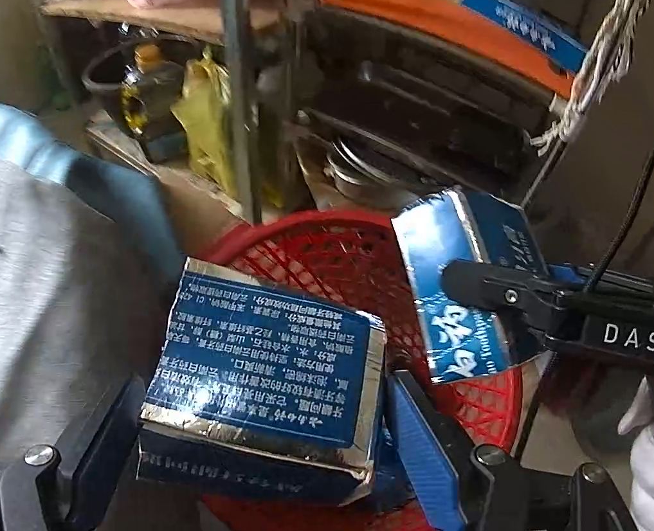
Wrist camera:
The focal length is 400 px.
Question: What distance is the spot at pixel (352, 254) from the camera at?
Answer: around 12.7 in

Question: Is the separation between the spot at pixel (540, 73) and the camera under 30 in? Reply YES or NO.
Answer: YES

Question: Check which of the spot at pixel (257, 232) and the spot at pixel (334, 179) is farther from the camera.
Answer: the spot at pixel (334, 179)

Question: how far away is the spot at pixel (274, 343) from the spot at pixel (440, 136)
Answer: around 19.7 in

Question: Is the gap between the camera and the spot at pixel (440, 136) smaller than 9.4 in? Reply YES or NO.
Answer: NO

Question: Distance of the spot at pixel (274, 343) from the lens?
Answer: around 4.0 in

